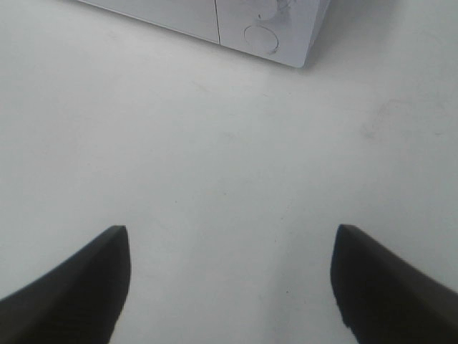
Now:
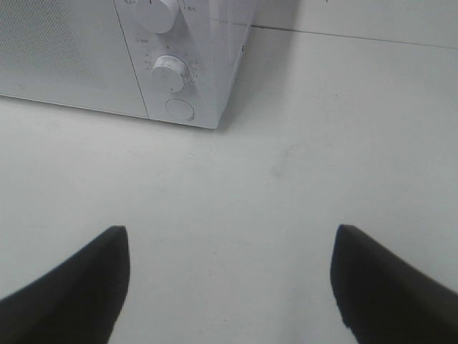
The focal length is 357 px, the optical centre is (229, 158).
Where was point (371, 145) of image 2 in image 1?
out of view
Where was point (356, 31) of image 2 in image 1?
out of view
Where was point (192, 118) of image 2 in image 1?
[274, 51]
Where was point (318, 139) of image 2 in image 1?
[427, 95]
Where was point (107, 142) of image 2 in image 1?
[169, 68]
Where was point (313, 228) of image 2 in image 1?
[403, 210]
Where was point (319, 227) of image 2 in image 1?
[411, 209]
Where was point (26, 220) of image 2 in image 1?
[80, 149]
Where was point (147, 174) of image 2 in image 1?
[213, 114]
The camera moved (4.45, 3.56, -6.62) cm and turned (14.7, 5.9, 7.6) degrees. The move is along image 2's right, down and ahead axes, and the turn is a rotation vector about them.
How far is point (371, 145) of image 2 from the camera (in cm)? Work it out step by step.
In image 1: out of view, so can't triangulate
Depth ~ 45.9 cm
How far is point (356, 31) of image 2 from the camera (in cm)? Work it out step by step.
In image 1: out of view, so can't triangulate
Depth ~ 59.4 cm
